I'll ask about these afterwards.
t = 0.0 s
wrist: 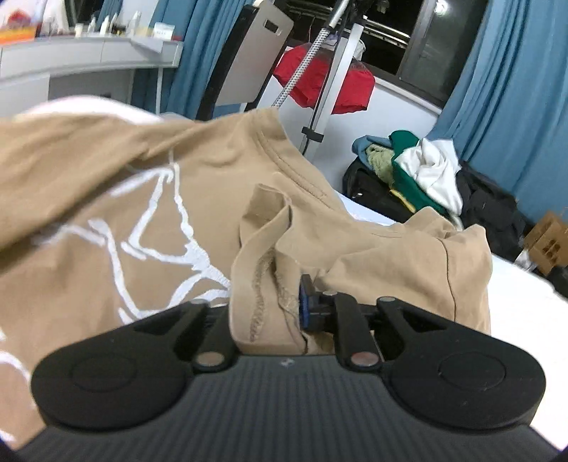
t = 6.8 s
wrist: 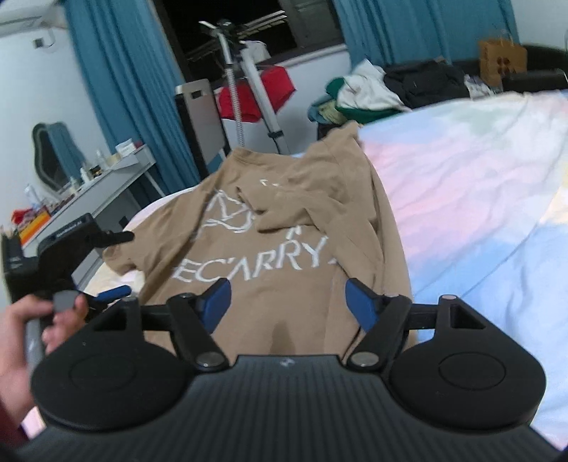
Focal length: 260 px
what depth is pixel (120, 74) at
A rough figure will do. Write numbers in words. One hundred forty-one centimetres
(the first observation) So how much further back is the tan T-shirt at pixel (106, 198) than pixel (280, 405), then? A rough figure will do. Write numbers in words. Ten centimetres
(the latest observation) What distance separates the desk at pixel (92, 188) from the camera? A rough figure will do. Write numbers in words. One hundred fifteen centimetres
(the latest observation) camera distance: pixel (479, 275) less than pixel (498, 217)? Yes
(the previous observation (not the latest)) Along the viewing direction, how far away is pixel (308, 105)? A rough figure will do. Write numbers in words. Ninety-five centimetres
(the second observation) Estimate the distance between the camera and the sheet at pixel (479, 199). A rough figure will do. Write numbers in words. Twenty-seven centimetres
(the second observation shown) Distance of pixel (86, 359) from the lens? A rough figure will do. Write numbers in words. Four centimetres
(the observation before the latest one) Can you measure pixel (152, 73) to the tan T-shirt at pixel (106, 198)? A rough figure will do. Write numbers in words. One hundred seventy centimetres
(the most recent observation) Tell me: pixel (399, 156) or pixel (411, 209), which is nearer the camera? Pixel (411, 209)
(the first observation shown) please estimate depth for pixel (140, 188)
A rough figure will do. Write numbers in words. Sixteen centimetres
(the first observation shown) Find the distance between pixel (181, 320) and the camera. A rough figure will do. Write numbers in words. Seven centimetres
